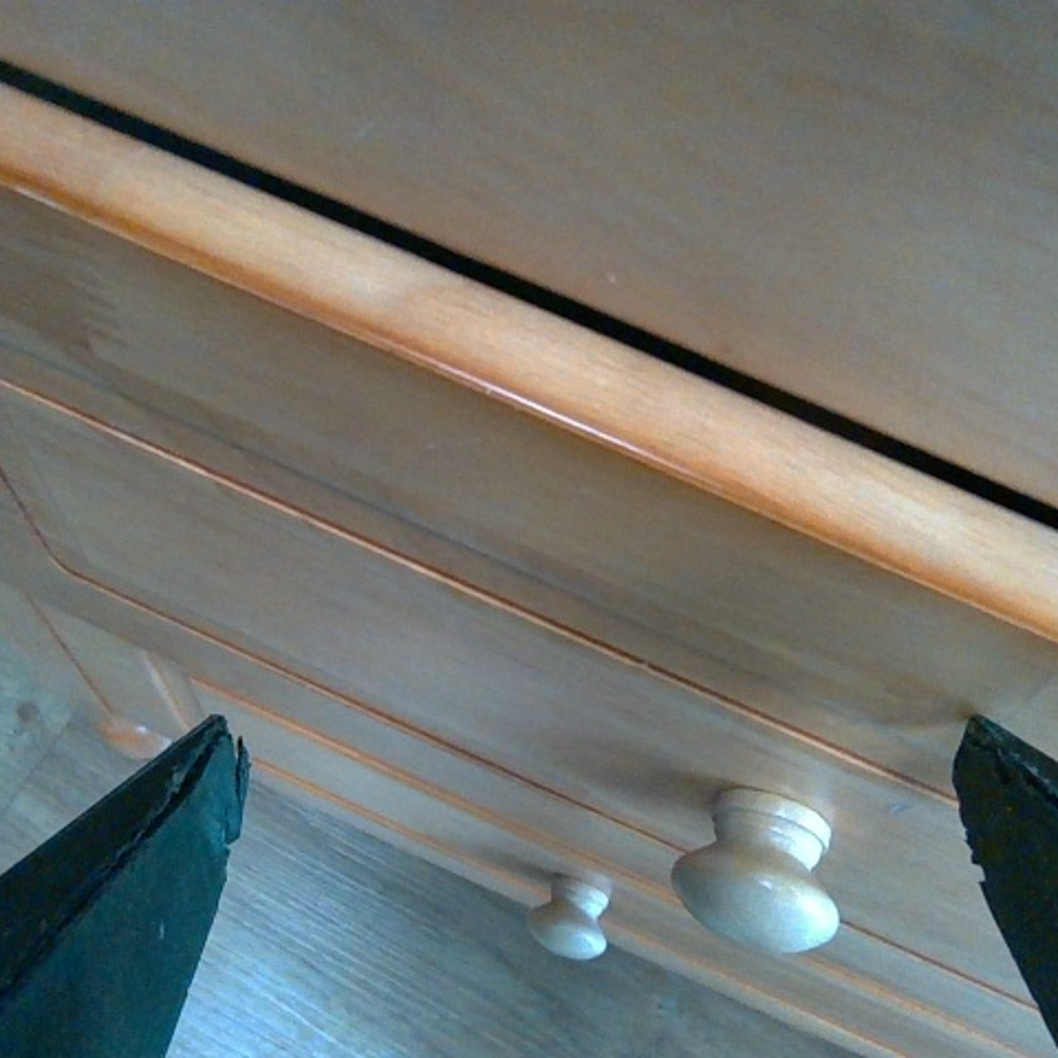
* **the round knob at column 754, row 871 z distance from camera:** 121mm.
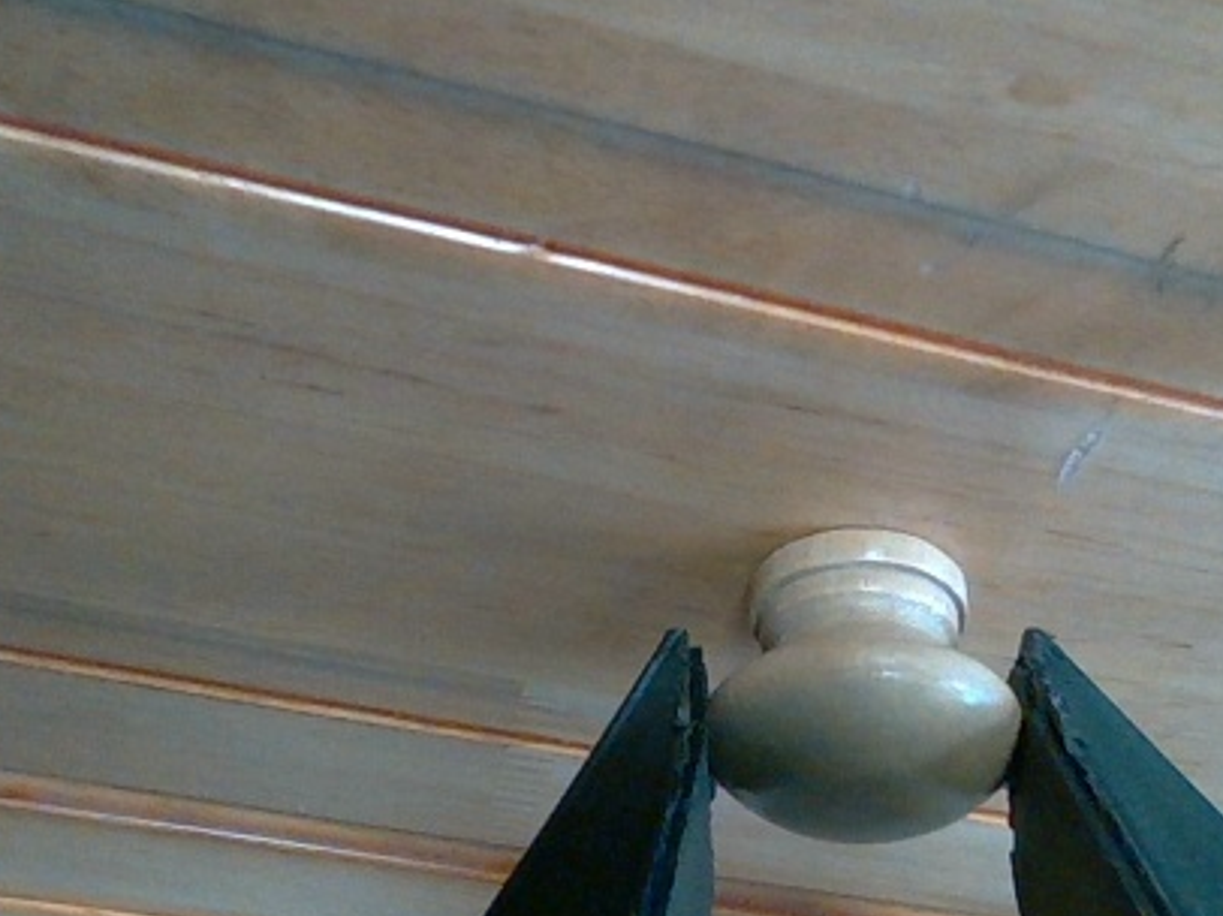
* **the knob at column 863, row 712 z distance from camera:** 87mm.
